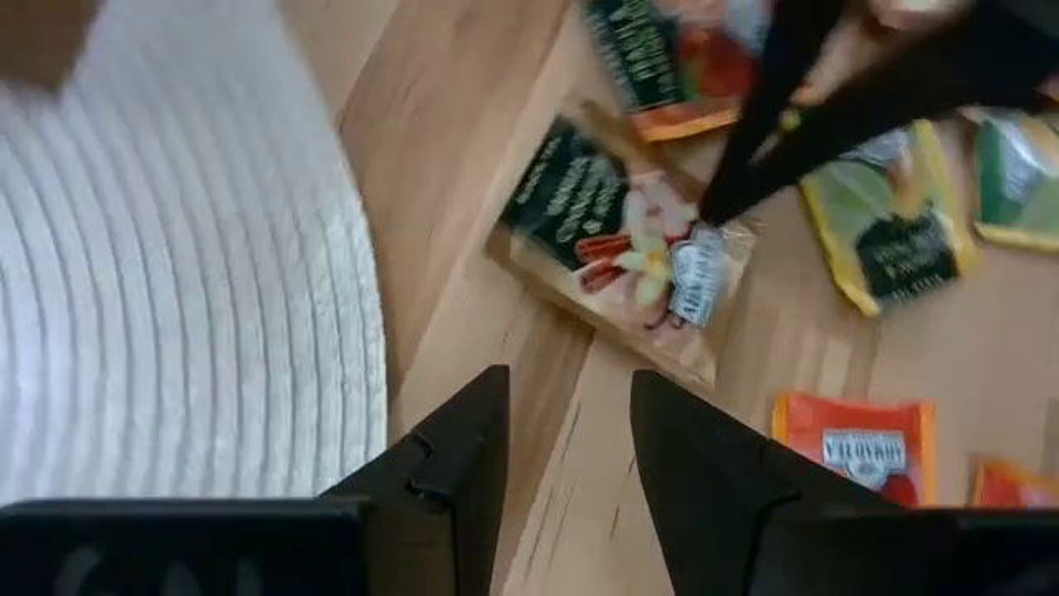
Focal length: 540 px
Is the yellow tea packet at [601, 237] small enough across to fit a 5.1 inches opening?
yes
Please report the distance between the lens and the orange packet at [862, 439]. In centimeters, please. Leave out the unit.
17.2
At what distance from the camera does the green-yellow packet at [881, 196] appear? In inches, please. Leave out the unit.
7.3
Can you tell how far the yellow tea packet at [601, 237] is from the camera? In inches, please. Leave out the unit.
6.1
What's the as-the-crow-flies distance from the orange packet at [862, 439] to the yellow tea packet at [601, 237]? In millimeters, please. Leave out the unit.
109
